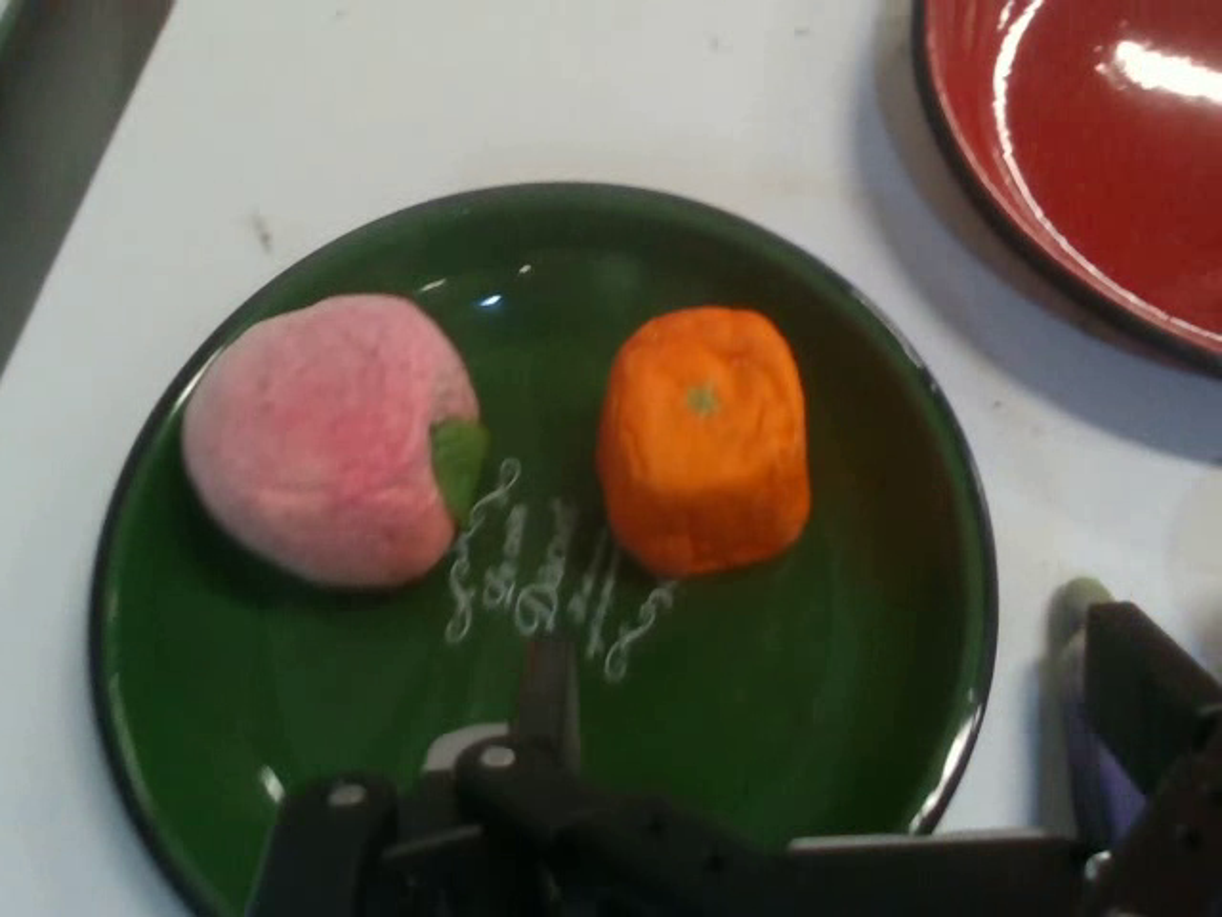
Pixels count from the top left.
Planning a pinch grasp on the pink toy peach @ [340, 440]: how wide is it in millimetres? 74 millimeters.
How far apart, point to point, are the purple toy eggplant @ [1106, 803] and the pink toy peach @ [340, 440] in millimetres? 197 millimeters.
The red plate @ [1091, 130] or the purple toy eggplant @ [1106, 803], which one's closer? The purple toy eggplant.
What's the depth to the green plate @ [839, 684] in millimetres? 298 millimeters.
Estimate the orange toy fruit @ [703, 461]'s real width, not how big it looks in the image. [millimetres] 52 millimeters.
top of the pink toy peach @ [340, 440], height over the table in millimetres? 60 millimeters.
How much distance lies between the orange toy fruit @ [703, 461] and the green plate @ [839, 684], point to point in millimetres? 71 millimeters.
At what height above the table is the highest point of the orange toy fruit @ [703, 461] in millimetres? 49 millimeters.
